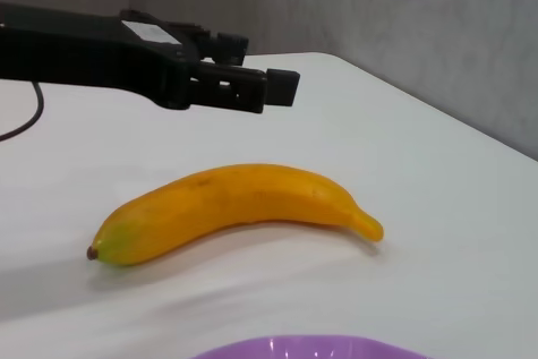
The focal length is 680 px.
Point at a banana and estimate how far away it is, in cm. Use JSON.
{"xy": [208, 201], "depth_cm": 46.1}
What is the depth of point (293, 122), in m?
0.69
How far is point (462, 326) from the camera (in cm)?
42.4
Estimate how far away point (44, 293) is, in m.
0.40
